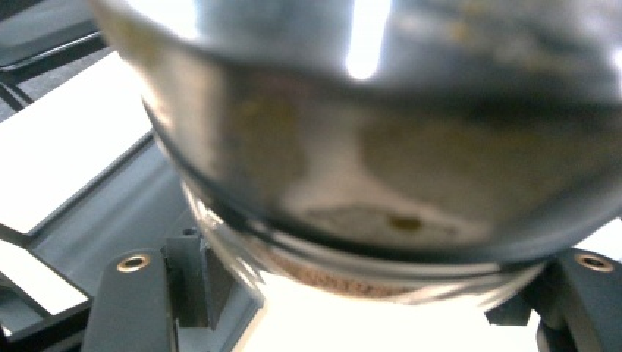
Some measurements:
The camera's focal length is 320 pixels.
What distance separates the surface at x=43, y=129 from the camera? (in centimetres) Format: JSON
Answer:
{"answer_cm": 35}
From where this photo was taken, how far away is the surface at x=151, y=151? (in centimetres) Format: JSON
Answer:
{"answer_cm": 35}
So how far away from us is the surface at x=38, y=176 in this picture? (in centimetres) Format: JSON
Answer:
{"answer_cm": 32}
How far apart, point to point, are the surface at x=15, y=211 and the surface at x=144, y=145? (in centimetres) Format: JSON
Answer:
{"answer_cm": 13}
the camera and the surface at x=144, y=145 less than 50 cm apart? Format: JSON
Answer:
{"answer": true}
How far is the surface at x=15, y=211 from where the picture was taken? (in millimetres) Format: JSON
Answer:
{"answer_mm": 301}
